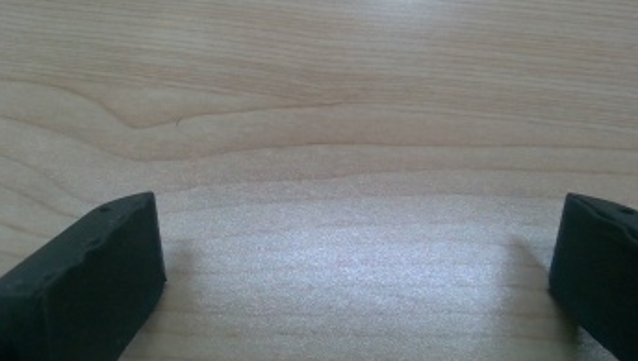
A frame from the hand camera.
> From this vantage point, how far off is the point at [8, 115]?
That's 120 millimeters.
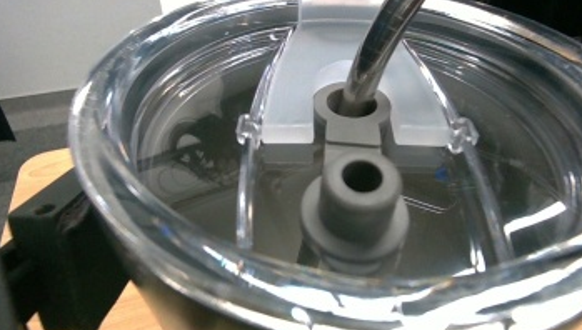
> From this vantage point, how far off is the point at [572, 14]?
That's 1001 millimeters.
